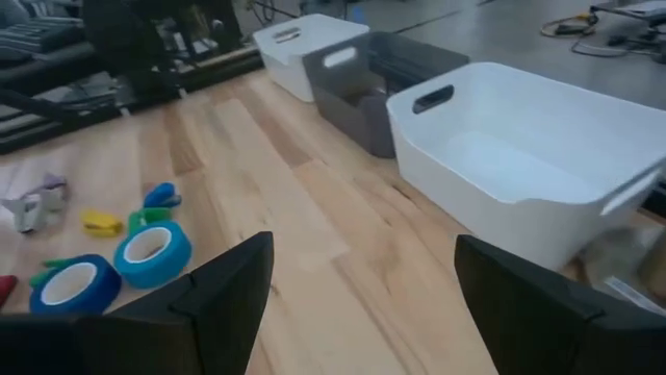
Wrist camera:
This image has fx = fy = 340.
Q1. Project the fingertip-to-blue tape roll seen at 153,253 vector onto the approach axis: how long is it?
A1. 18.1 cm

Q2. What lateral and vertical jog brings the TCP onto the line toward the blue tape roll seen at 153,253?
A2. Left: 18.1 cm / down: 11.3 cm

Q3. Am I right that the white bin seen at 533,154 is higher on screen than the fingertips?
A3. Yes

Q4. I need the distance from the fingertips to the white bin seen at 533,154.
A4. 31.4 cm

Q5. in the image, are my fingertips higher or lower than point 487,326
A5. Higher

